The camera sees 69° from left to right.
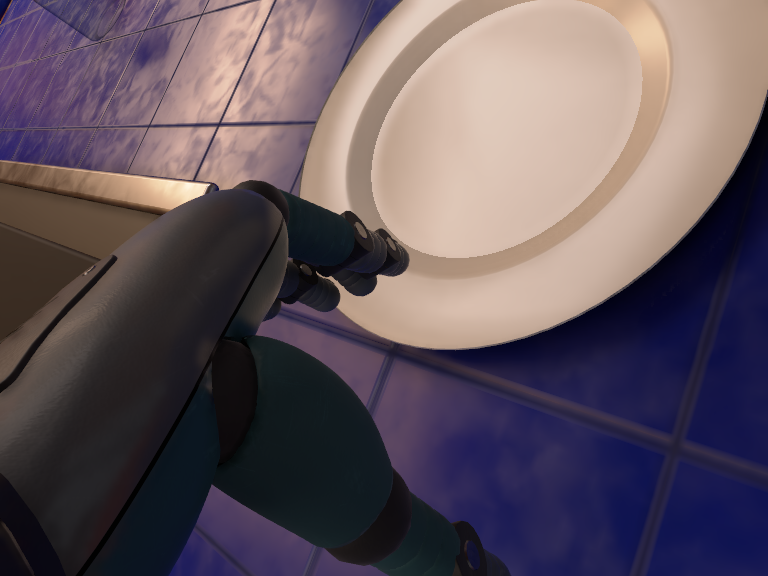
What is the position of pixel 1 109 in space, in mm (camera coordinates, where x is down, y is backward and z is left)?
(-371, -1168, 795)

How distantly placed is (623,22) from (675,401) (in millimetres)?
214

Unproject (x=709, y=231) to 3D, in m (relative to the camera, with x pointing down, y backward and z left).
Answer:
(-0.026, -0.259, -0.150)

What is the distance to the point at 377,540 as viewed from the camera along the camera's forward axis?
0.12 m

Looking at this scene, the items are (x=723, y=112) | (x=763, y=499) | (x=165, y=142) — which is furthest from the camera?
(x=165, y=142)

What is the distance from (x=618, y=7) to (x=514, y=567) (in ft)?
1.00

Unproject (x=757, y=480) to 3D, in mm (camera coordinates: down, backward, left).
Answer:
(74, -217, -144)

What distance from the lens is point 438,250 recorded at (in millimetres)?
343

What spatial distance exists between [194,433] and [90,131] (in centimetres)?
85.1

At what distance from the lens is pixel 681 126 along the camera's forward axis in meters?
0.27

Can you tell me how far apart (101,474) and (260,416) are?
0.03 meters

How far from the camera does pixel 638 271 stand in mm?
254

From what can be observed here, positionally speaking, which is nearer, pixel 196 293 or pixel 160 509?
pixel 160 509

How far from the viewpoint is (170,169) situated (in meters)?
0.61

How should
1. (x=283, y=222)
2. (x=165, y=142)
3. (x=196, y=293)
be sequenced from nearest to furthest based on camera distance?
(x=196, y=293) < (x=283, y=222) < (x=165, y=142)

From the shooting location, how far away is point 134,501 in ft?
0.24

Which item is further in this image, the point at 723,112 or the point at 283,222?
the point at 723,112

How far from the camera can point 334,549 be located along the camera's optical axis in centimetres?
11.8

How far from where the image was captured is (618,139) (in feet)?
0.97

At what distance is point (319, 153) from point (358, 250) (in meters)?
0.27

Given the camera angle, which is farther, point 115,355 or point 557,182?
point 557,182

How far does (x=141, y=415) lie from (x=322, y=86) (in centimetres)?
45.5

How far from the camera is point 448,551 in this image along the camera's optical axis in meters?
0.13
